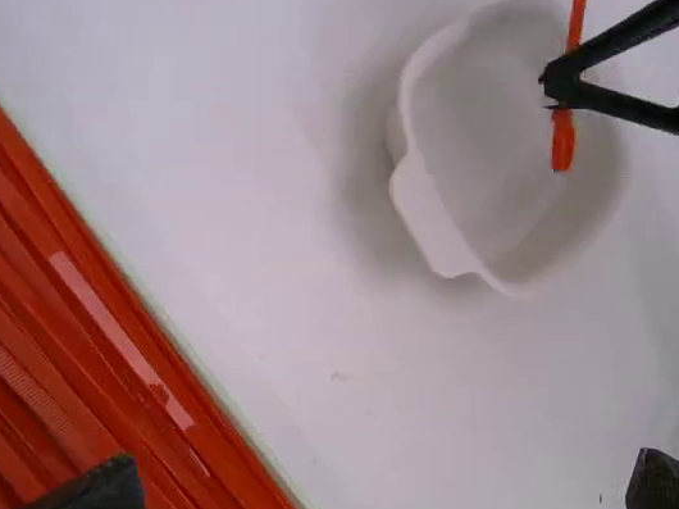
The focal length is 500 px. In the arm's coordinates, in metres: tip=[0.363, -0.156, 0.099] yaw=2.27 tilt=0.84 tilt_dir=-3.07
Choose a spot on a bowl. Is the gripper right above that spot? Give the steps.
Bowl: pixel (451, 230)
Spot straight below the gripper: (216, 436)
Gap right in the picture ≈ 0.096 m
Gap up in the picture ≈ 0.092 m
Picture right, in the arm's axes = (cos(yaw), sin(yaw)) = (cos(2.27), sin(2.27)) = (-0.644, 0.765)
Picture up, in the arm's axes = (-sin(yaw), cos(yaw)) = (-0.765, -0.644)
Move = gap right × picture right + gap up × picture up = 0.096 × (-0.644, 0.765) + 0.092 × (-0.765, -0.644) = (-0.132, 0.014) m
Target = tip + move = (0.363, -0.156) + (-0.132, 0.014) = (0.231, -0.142) m
Length of the move = √((-0.132)² + 0.014²) = 0.133 m
Lined up (within 0.02 m)? 0.133 ≥ 0.02, so no
